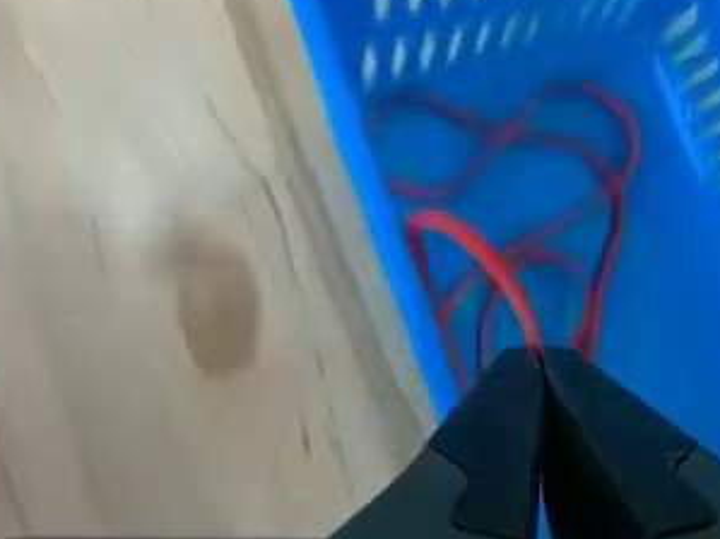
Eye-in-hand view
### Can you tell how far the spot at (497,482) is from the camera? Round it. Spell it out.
Seven centimetres

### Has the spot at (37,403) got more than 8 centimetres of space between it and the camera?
Yes

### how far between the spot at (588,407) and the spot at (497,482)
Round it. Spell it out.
Two centimetres

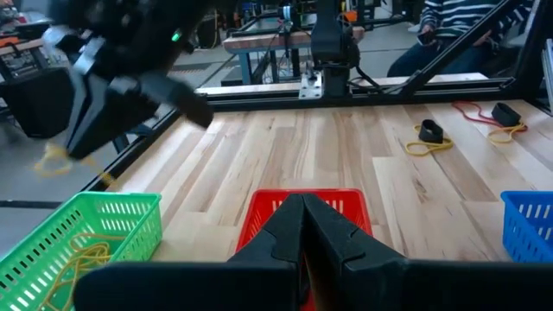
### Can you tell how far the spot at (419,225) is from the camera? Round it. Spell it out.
Thirty-one centimetres

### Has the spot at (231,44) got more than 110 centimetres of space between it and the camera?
Yes

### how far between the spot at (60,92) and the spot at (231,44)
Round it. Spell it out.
Two hundred forty-nine centimetres

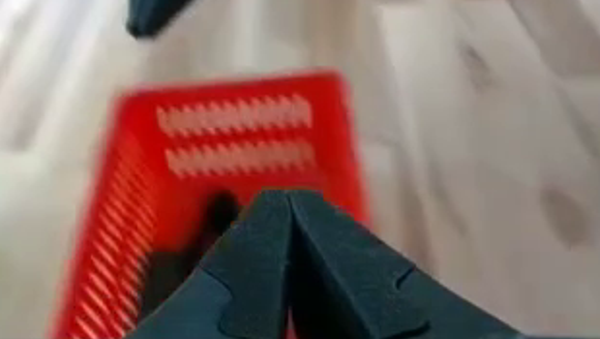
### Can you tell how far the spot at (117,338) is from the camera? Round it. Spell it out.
Twenty-five centimetres

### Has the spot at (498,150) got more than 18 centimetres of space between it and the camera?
Yes

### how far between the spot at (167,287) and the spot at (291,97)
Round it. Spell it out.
Eleven centimetres

